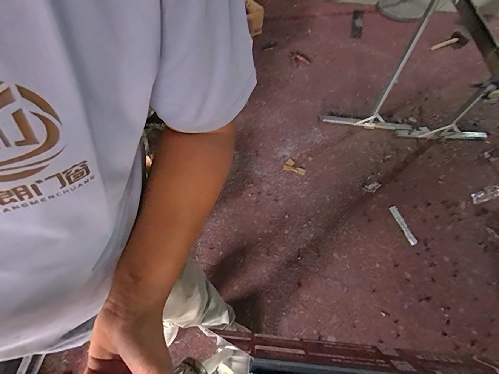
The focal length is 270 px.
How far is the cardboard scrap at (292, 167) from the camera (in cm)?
160.5
